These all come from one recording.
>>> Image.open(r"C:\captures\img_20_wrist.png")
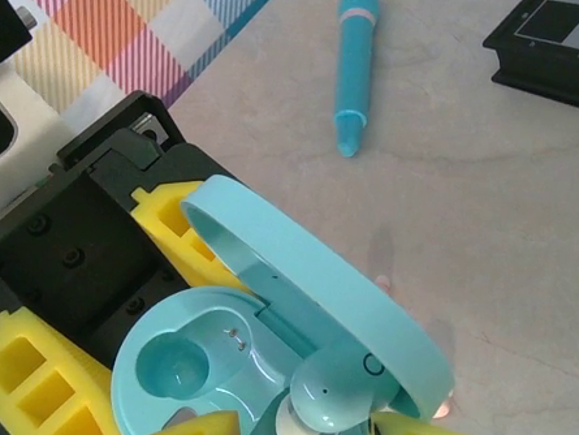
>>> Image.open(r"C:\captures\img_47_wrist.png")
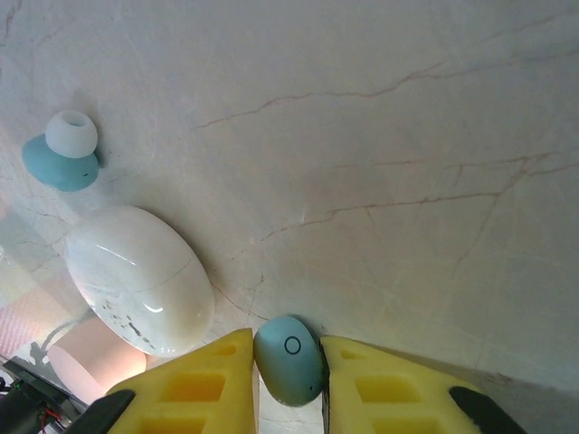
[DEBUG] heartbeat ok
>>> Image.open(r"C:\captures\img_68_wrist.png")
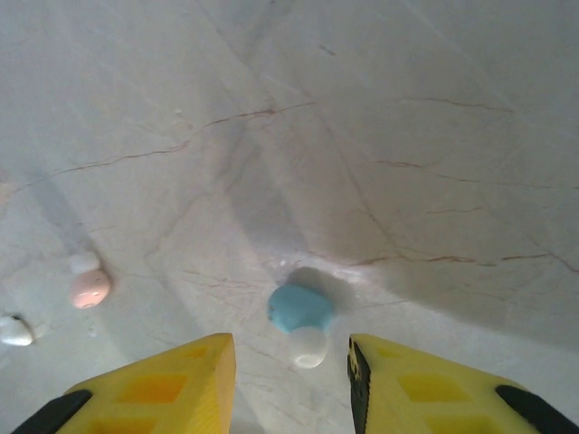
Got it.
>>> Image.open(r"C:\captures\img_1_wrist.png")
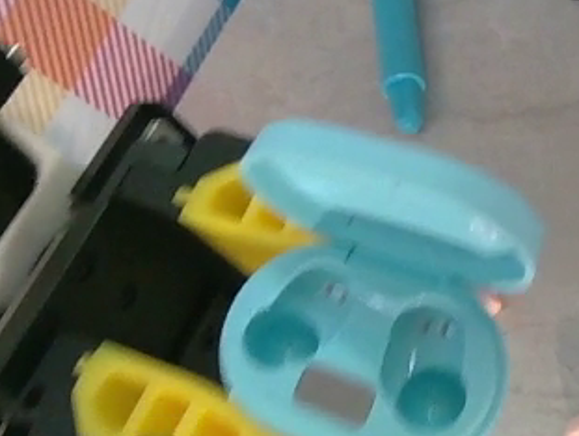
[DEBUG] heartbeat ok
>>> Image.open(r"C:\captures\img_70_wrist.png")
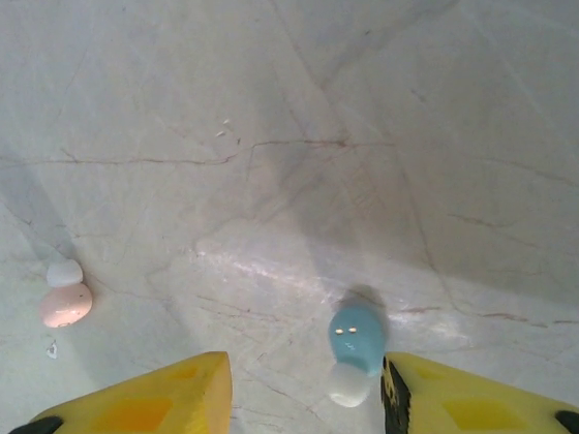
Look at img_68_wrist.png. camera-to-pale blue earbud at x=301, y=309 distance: 116 mm
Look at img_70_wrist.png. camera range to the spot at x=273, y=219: 127 mm
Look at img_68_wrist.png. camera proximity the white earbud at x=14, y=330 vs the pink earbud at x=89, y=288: the pink earbud
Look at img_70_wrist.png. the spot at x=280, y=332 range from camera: 138 mm
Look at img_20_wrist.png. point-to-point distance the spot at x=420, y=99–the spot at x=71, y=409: 439 mm
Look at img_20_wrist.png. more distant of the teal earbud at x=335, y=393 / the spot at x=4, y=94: the spot at x=4, y=94
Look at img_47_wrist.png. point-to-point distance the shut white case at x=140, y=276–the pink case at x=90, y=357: 92 mm
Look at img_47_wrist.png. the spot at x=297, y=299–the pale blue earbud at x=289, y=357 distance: 14 mm
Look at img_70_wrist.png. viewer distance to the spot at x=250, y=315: 140 mm
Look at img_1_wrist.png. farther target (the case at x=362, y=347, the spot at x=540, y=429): the spot at x=540, y=429
